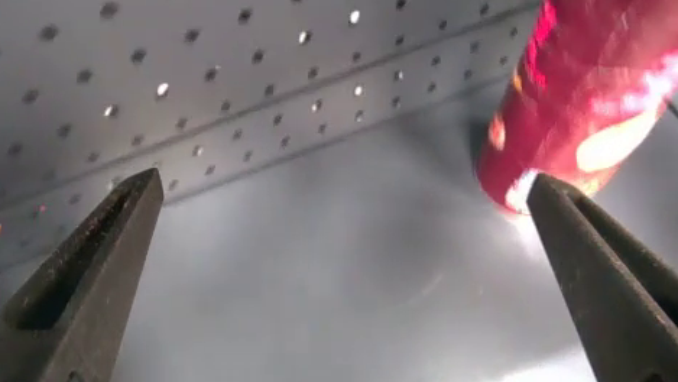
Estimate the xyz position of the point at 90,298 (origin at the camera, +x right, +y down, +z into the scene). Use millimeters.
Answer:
(-44, 19, 82)

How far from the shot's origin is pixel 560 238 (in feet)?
0.371

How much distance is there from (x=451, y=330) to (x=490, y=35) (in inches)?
6.46

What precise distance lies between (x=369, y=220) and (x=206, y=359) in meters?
0.115

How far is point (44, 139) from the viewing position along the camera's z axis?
20.6cm

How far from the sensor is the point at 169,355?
243 mm

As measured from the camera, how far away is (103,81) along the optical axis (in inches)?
7.68

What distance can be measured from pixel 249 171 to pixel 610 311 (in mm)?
223

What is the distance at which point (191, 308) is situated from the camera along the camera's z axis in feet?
0.833

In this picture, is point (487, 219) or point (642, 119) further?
point (487, 219)

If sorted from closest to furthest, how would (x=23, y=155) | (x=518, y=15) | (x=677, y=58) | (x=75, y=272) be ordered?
1. (x=75, y=272)
2. (x=677, y=58)
3. (x=23, y=155)
4. (x=518, y=15)

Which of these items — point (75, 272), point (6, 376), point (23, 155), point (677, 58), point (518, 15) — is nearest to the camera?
point (6, 376)

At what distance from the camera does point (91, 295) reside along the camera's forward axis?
0.270 ft

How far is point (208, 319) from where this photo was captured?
25.1 centimetres

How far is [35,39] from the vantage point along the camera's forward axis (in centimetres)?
16.9

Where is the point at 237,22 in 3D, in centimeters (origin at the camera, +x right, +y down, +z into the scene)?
(-4.2, -6.9, 20.0)

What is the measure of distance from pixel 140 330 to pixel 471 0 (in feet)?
0.793

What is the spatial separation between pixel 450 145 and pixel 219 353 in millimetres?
177

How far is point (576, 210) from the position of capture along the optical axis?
0.109 meters

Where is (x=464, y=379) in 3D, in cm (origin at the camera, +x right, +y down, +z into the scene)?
(6.1, 9.1, 23.3)

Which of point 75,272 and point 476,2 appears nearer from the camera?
point 75,272

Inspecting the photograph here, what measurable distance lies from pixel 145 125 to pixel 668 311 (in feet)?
0.686

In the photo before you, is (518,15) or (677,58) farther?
(518,15)
